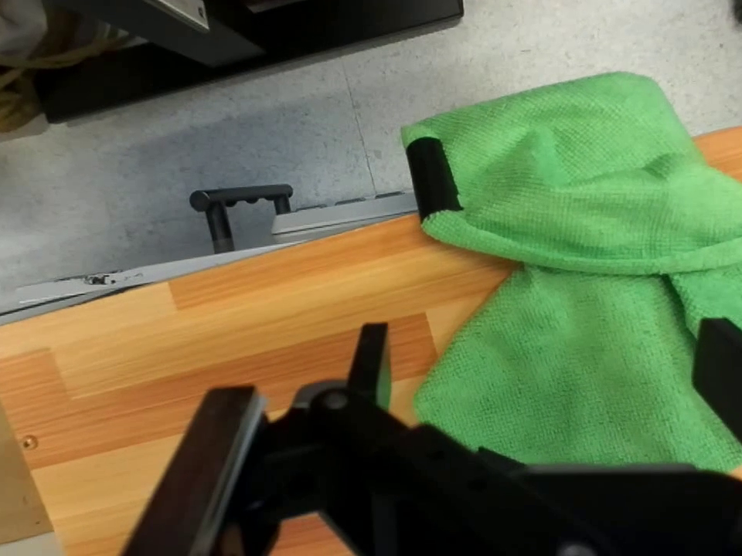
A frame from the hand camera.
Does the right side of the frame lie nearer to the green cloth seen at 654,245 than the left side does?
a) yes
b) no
a
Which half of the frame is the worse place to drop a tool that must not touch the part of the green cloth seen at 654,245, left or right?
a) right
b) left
a
